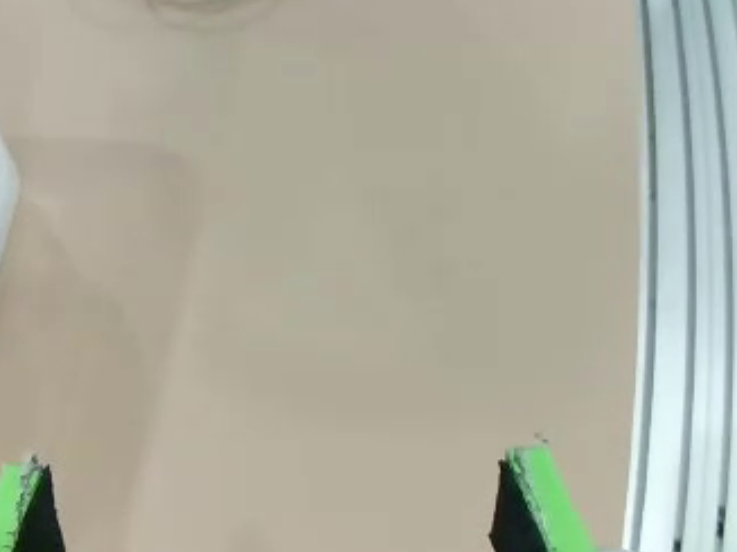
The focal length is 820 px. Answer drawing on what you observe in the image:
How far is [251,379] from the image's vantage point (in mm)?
400

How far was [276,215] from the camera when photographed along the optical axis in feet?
1.435

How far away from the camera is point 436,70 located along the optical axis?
47.3cm

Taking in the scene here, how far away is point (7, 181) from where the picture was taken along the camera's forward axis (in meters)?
0.428

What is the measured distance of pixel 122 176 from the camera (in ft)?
1.489

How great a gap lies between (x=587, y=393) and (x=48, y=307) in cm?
28.6

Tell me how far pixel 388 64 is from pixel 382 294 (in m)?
0.148

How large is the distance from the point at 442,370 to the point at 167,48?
0.267 metres

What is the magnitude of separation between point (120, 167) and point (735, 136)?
0.475 meters

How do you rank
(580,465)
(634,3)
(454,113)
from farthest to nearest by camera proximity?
(634,3) → (454,113) → (580,465)

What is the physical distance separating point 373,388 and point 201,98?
207 mm

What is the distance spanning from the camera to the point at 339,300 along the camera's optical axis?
0.416m

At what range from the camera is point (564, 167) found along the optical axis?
44.1 cm

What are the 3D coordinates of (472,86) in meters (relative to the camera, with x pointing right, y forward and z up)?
(0.062, 0.467, 0.110)

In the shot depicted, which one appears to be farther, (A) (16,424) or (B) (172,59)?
(B) (172,59)

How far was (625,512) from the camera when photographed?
363mm

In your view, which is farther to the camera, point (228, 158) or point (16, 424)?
point (228, 158)

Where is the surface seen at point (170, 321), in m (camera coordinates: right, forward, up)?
(-0.103, 0.415, -0.024)

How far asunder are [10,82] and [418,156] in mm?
273

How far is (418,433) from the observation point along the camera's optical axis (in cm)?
38.5

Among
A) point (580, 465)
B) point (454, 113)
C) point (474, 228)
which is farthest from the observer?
point (454, 113)

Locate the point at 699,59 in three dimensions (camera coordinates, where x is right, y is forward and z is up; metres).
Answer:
(0.288, 0.648, 0.183)

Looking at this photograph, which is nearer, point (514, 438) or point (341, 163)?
point (514, 438)
